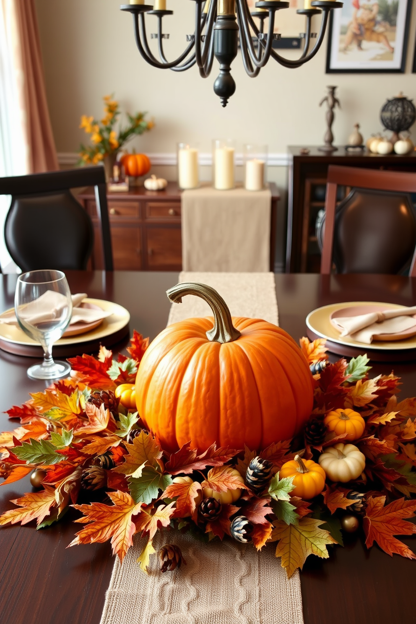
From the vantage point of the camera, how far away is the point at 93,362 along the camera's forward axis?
875mm

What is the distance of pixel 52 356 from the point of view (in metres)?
1.12

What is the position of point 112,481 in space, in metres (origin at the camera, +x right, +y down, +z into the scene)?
(-0.11, 0.20, 0.67)

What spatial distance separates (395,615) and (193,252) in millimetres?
2873

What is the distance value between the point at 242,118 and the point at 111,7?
1025mm

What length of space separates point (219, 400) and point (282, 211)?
3.19 m

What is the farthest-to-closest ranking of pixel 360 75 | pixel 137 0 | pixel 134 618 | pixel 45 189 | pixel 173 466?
pixel 360 75
pixel 45 189
pixel 137 0
pixel 173 466
pixel 134 618

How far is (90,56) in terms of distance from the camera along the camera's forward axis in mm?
3500

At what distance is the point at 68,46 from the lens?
11.4 feet

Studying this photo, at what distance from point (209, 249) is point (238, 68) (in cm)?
115

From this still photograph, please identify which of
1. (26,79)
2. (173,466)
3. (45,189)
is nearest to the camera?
(173,466)

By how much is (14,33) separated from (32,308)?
2394 millimetres

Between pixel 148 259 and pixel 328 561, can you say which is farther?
pixel 148 259

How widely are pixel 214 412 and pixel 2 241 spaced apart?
8.29ft

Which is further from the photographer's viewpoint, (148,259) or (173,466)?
(148,259)

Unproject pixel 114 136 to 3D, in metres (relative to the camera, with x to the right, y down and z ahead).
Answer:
(-0.55, -1.03, 3.29)

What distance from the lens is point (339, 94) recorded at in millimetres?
3504

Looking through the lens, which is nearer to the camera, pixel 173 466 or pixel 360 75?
pixel 173 466

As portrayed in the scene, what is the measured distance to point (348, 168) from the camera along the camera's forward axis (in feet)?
6.20

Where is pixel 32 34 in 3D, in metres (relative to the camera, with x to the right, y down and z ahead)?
(-0.98, -1.55, 3.12)

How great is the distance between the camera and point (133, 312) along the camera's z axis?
1.36m

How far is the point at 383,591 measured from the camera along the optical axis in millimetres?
582

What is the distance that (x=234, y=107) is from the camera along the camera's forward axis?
3551 millimetres
